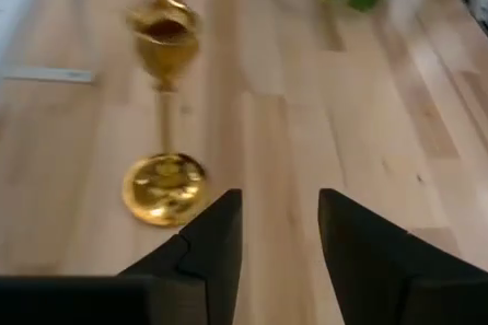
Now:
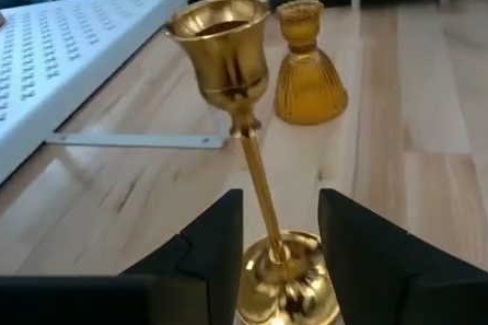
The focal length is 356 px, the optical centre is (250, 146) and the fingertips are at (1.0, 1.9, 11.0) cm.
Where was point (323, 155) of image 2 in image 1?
[183, 93]
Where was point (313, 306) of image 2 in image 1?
[187, 205]
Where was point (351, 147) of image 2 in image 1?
[204, 87]
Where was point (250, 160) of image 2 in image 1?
[163, 112]
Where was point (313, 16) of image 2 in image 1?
out of view
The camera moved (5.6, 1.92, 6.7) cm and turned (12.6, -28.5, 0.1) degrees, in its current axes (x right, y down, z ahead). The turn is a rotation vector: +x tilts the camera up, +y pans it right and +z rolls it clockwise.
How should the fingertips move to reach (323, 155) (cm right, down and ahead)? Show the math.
In image 1: (183, 93)
Lens distortion: small
Without the rotation = (183, 93) rotated by (-12.6, 28.5, -0.1) degrees = (365, 173)
Disparity in x = 365 - 323 = 42 px
Pixels from centre = 365 - 250 = 115 px
Depth = (focal length * move right - pixels from centre * move ahead) / disparity = (356 * 5.6 - 115 * 6.7) / 42 = (1993.6 - 770.5) / 42 = 1223.1 / 42 = 29.1 cm
Right of the camera = (x - centre x) * depth / focal length = (323 - 250) * 29.1 / 356 = 6.0 cm
Down from the camera = (y - centre y) * depth / focal length = (155 - 146) * 29.1 / 356 = 0.7 cm
From the fingertips = (right, down, depth) - fingertips = (6.0, 0.7, 29.1) - (1.0, 1.9, 11.0) = (5.0, -1.2, 18.1) cm
Between the fingers? no
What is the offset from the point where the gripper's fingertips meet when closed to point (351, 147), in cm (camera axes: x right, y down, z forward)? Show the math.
In image 1: (204, 87)
Lens distortion: small
Without the rotation = (204, 87) rotated by (-12.6, 28.5, -0.1) degrees = (388, 166)
Disparity in x = 388 - 351 = 37 px
Pixels from centre = 388 - 250 = 138 px
Depth = (focal length * move right - pixels from centre * move ahead) / disparity = (356 * 5.6 - 138 * 6.7) / 37 = (1993.6 - 924.6) / 37 = 1069 / 37 = 28.9 cm
Right of the camera = (x - centre x) * depth / focal length = (351 - 250) * 28.9 / 356 = 8.2 cm
Down from the camera = (y - centre y) * depth / focal length = (147 - 146) * 28.9 / 356 = 0.1 cm
From the fingertips = (right, down, depth) - fingertips = (8.2, 0.1, 28.9) - (1.0, 1.9, 11.0) = (7.2, -1.8, 17.9) cm
Between the fingers? no
